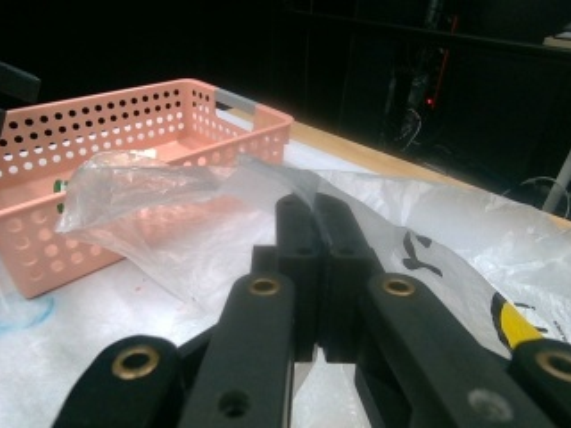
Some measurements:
Input: Any idea how far the surface at (x=18, y=288) is from the pink perforated basket seen at (x=124, y=134)?
Output: 258 millimeters
Input: What's the distance to the pink perforated basket seen at (x=124, y=134) from the camera position?
Output: 481 millimeters
Input: How far is the surface at (x=188, y=70) located from the surface at (x=532, y=284)?
Output: 1159 millimeters
